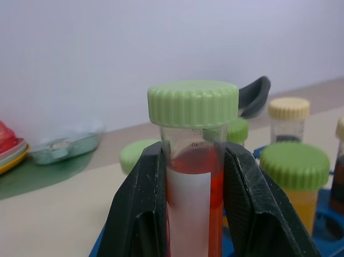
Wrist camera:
How far away from the viewer does the red test tube near (192, 179) sit?

77 millimeters

How far does the camera sit from the surface at (122, 160)?

149 millimeters

How far off is the red test tube near (192, 179) from the surface at (177, 126)?

21 millimeters

Report the depth value at the surface at (154, 106).

73 millimeters

For this image, determine the depth of the surface at (280, 169).

114 millimeters

Work out whether the surface at (81, 150) or the surface at (204, 120) is the more distant one.

the surface at (81, 150)

depth of the surface at (177, 126)

70 millimeters

